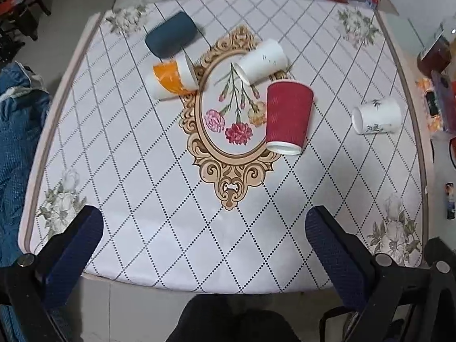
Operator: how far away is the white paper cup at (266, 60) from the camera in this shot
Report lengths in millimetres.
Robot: About 447 millimetres.
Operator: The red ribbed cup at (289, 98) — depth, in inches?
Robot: About 15.4 inches.
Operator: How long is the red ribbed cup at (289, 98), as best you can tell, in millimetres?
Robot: About 130 millimetres.
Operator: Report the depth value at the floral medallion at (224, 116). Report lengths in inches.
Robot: About 18.8 inches.
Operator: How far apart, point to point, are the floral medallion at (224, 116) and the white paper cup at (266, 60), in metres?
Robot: About 0.138 metres.
